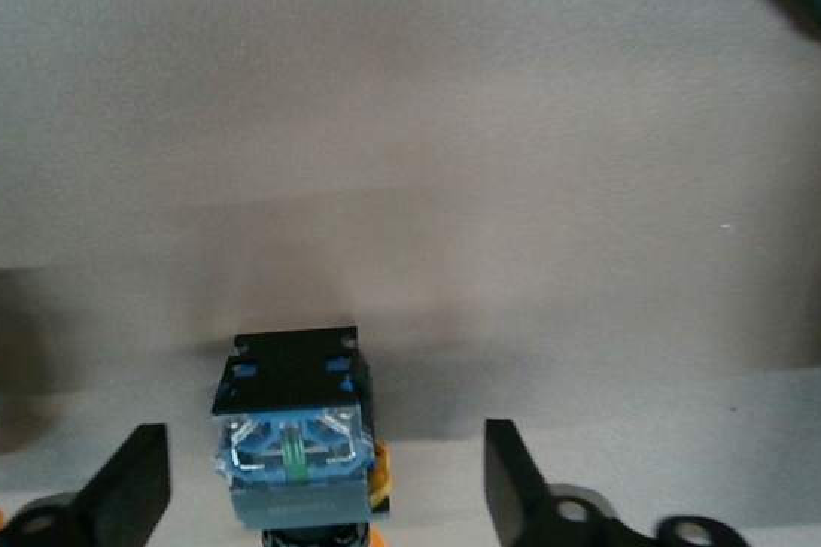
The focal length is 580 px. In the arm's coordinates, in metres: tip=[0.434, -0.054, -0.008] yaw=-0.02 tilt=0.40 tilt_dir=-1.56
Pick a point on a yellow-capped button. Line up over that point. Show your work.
Yellow-capped button: at (297, 444)
Spot straight below the gripper: (329, 438)
Offset right in the image: about -0.005 m
Offset up in the image: about 0.026 m
Image right, in the arm's axes = (cos(yaw), sin(yaw)) = (cos(-0.02), sin(-0.02)) = (1.000, -0.020)
Image up, in the arm's axes = (-sin(yaw), cos(yaw)) = (0.020, 1.000)
Move = offset right * image right + offset up * image up = -0.005 * (1.000, -0.020) + 0.026 * (0.020, 1.000) = (-0.004, 0.026) m
Goal = tip + move = (0.434, -0.054) + (-0.004, 0.026) = (0.430, -0.028) m
Distance to move = sqrt((-0.004)^2 + 0.026^2) = 0.026 m
Already lined up (within 0.02 m)? 0.026 >= 0.02, so no
